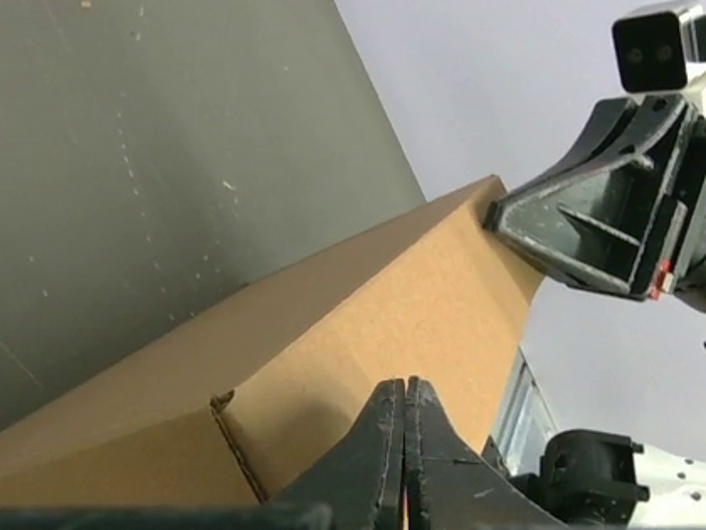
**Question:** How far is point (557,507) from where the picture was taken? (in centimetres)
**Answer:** About 50.1 cm.

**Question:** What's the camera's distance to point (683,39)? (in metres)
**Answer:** 0.331 m, roughly.

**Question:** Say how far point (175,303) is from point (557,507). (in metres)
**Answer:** Looks like 0.336 m.

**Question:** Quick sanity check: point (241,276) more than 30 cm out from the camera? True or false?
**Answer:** True.

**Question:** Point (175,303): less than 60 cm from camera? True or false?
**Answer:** True.

